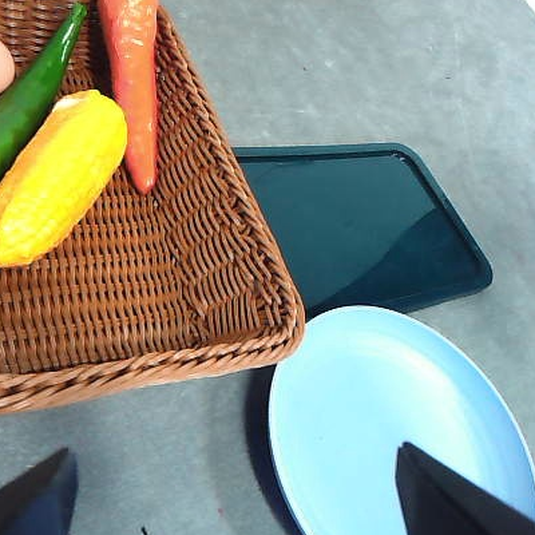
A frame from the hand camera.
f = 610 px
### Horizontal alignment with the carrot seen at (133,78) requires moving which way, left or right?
left

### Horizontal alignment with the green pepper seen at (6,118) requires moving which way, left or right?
left

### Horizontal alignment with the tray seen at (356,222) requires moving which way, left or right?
right

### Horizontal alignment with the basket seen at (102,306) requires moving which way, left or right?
left

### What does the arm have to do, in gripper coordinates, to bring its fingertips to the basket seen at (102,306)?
left: 8.0 centimeters, then down: 4.6 centimeters, then forward: 22.4 centimeters

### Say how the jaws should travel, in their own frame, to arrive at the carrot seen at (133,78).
left: 6.8 centimeters, then up: 7.7 centimeters, then forward: 31.1 centimeters

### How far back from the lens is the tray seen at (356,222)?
~50.3 centimeters

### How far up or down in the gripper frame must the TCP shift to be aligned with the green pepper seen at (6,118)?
up: 5.5 centimeters

